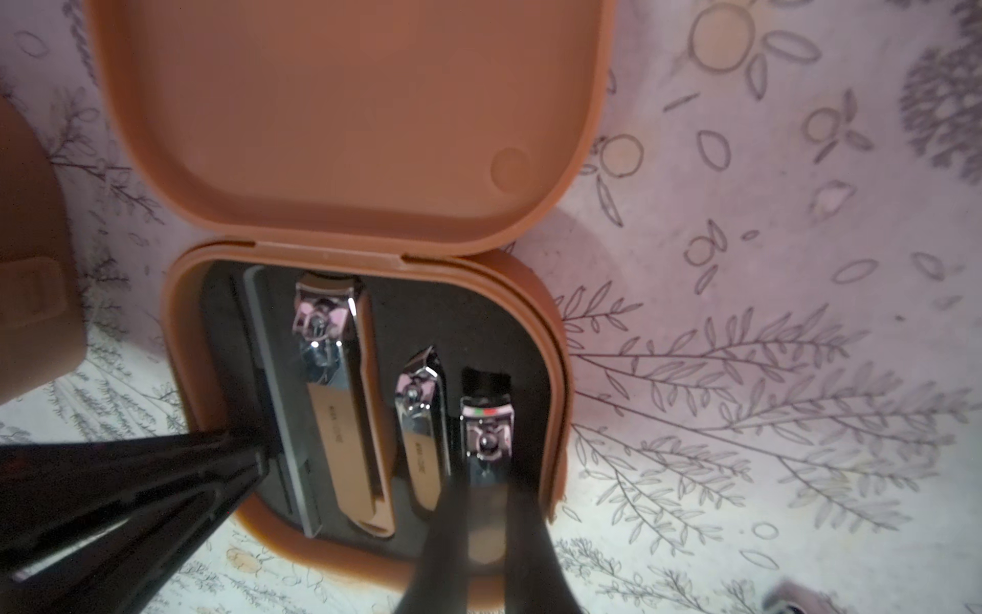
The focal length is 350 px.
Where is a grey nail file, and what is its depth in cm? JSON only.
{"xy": [291, 420], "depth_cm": 10.3}
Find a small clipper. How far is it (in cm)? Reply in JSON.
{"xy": [421, 389], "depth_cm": 8.8}
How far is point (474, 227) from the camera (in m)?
0.071
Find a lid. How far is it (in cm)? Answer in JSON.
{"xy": [390, 126], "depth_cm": 7.1}
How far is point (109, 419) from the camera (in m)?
0.148
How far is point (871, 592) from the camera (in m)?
0.099
